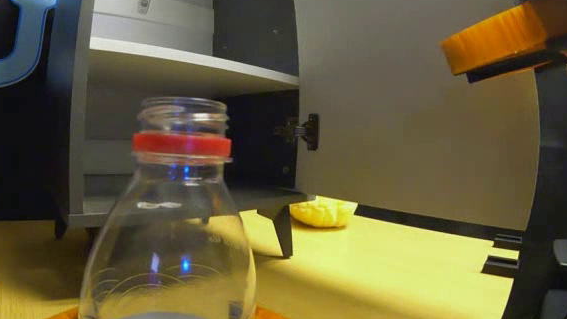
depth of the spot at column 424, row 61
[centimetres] 38.6 centimetres
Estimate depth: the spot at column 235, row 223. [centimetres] 10.7 centimetres
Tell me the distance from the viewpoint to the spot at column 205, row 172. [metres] 0.101 metres
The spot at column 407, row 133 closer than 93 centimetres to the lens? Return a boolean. true
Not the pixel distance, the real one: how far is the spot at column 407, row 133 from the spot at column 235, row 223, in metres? 0.365 metres
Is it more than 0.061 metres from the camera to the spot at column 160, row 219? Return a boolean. true
